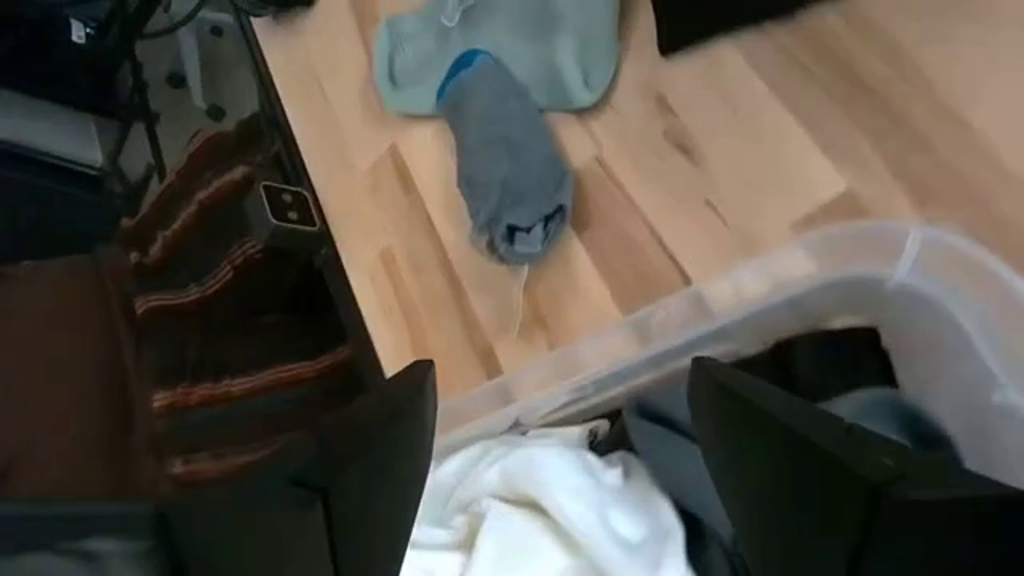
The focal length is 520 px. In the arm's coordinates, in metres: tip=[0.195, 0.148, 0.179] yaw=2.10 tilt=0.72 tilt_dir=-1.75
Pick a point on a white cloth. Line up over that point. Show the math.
White cloth: pixel (538, 509)
Going straight down, the gripper lands at: (749, 351)
Offset right in the picture ~ -0.046 m
Offset up in the picture ~ -0.052 m
Picture right, in the arm's axes = (cos(yaw), sin(yaw)) = (cos(2.10), sin(2.10)) = (-0.505, 0.863)
Picture up, in the arm's axes = (-sin(yaw), cos(yaw)) = (-0.863, -0.505)
Move = offset right * picture right + offset up * picture up = -0.046 * (-0.505, 0.863) + (-0.052) * (-0.863, -0.505) = (0.068, -0.013) m
Target = tip + move = (0.195, 0.148) + (0.068, -0.013) = (0.263, 0.135) m
Length of the move = sqrt(0.068**2 + (-0.013)**2) = 0.069 m
Lined up already (within 0.02 m)? 0.069 >= 0.02, so no
